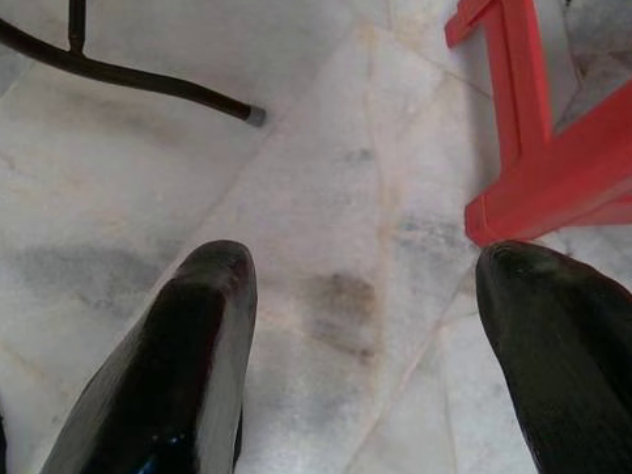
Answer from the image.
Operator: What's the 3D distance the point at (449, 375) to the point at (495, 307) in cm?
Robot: 62.0
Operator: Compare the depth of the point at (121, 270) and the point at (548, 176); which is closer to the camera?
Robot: point at (548, 176)
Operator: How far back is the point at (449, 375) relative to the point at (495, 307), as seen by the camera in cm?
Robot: 58.4
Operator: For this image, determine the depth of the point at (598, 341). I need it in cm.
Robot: 6.7
